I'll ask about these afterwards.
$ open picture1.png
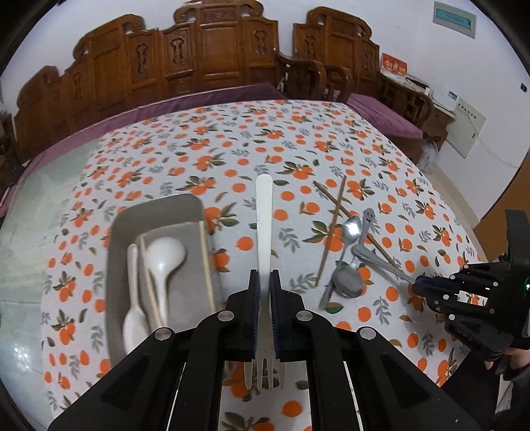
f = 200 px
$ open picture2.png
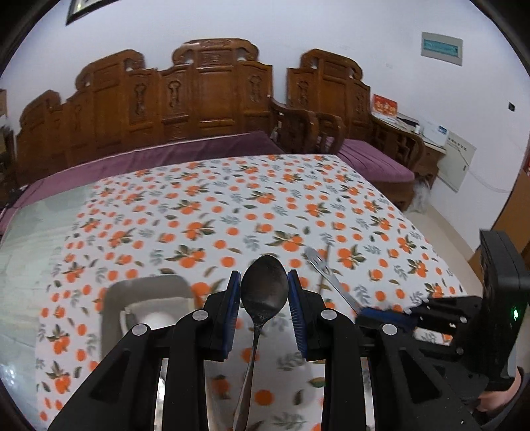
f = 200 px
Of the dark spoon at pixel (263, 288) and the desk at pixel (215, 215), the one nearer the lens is the dark spoon.
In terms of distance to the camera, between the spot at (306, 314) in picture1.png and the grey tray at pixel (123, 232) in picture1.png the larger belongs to the grey tray at pixel (123, 232) in picture1.png.
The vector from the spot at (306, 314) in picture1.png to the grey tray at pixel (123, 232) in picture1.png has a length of 24.8 centimeters.
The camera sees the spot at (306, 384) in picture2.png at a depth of 18.3 centimeters.
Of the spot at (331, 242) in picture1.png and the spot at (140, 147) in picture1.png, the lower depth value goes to the spot at (331, 242) in picture1.png.
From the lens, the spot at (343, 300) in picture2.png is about 27.3 centimeters away.
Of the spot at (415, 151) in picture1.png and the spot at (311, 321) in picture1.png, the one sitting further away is the spot at (415, 151) in picture1.png.
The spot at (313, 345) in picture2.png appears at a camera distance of 6.7 centimeters.
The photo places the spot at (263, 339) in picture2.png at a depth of 22.7 centimeters.
